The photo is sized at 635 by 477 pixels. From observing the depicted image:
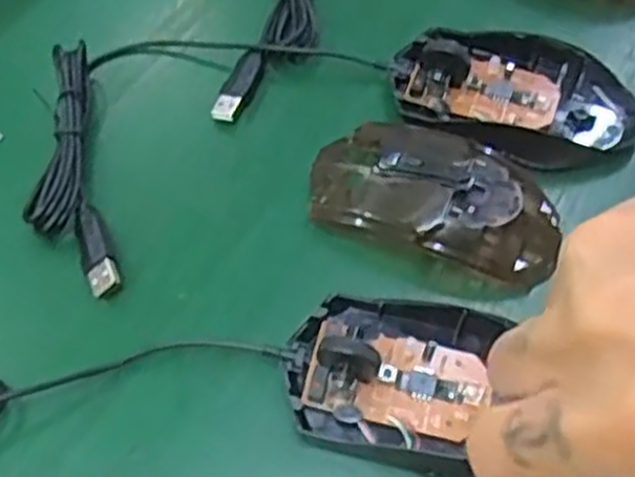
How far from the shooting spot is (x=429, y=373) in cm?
31.4

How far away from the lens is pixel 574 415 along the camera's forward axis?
163 mm

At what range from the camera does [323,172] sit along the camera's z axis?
14.38 inches

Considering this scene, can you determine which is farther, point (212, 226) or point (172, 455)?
point (212, 226)

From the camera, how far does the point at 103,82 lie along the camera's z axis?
1.367 feet

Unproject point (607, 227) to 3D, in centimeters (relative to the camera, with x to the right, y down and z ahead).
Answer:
(6.2, -0.2, 17.8)

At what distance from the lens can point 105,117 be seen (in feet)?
1.323

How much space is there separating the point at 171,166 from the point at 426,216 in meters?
0.128

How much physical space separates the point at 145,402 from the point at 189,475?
0.107 feet

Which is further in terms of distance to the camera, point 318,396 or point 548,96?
point 548,96

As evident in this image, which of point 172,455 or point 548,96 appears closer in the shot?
point 172,455

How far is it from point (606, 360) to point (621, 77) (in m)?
0.280

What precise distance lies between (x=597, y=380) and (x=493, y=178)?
7.67 inches

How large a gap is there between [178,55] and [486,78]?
0.510 feet

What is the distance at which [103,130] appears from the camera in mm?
400

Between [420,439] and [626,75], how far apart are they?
8.46 inches

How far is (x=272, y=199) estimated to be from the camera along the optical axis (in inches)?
14.56

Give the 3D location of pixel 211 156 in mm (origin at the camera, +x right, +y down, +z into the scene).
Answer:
(-50, -39, 388)

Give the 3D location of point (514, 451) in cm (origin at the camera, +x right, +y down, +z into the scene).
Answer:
(4.2, 4.5, 17.6)

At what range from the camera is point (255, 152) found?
1.267 ft

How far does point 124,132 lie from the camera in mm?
399

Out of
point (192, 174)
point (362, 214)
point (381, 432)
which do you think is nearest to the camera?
point (381, 432)

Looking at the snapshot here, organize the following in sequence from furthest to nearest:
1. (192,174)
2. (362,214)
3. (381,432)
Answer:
1. (192,174)
2. (362,214)
3. (381,432)
